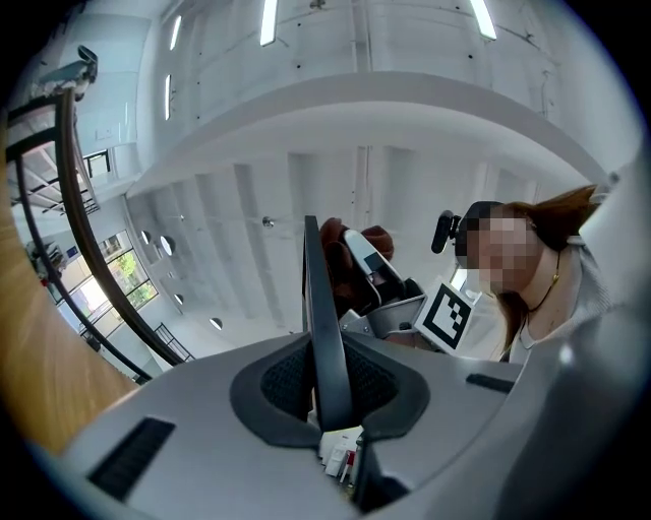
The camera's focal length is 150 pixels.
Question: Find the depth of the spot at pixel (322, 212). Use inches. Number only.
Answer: 109.6

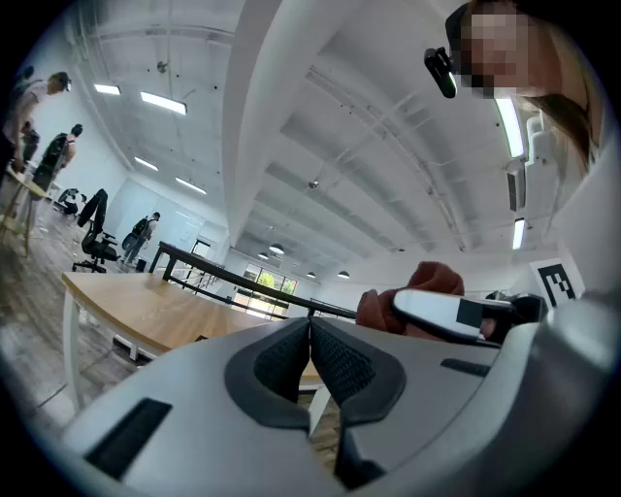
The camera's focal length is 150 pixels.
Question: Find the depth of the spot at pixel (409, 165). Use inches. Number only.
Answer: 84.7

